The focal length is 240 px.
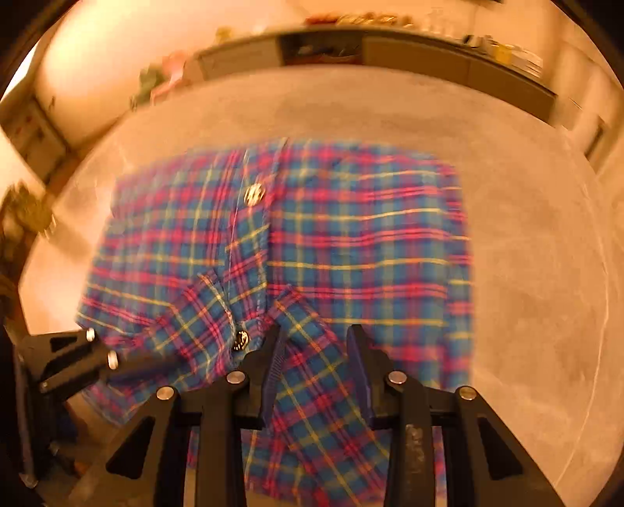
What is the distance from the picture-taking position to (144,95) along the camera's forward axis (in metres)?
1.37

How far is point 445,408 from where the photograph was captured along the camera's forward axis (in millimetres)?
63

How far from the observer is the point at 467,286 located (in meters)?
0.14

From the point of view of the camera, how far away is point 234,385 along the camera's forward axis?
0.07 m

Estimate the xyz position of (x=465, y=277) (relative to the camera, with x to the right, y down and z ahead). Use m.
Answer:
(0.105, 0.008, 0.140)

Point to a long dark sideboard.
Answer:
(410, 51)

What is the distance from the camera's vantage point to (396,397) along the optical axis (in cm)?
7.1

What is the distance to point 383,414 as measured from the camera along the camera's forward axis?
0.214 ft

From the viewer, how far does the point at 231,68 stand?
3.548 ft

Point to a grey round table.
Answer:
(526, 273)

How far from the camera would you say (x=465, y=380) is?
4.38 inches
